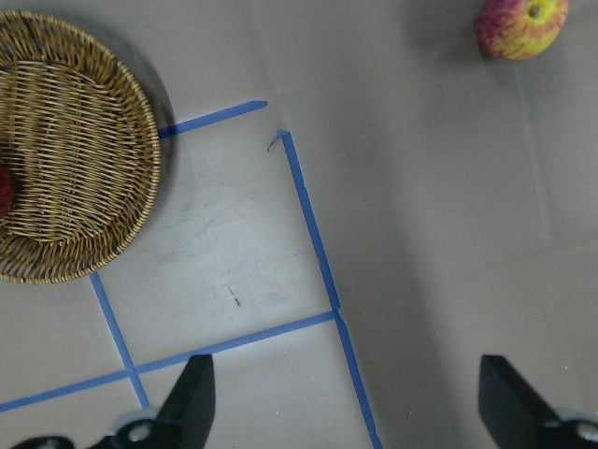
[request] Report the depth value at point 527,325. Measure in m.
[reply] Approximately 0.471 m.
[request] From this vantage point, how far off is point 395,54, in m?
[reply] I'd say 0.416 m.
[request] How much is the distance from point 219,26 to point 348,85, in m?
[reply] They're about 0.132 m apart.
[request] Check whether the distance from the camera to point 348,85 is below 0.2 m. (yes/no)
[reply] No
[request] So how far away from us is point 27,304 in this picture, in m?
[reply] Depth: 0.453 m.
